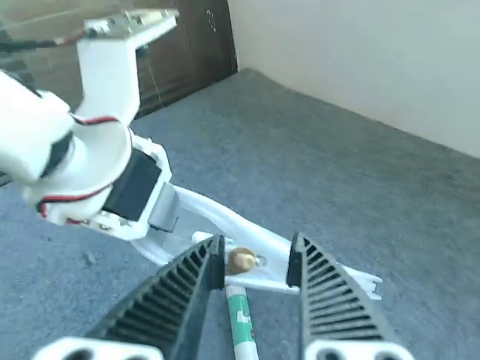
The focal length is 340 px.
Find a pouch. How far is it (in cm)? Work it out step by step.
Position in the image: (241, 323)
Edges: (230, 324), (251, 321)
Size in pixels = √((251 − 230)² + (324 − 321)²) = 21 px
Real size ≈ 2.0 cm
Distance = focal length × real size ÷ size in pixels = 340 × 2.0 ÷ 21 = 32.4 cm
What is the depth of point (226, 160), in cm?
53.0
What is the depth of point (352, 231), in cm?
39.0
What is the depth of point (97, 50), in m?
0.163
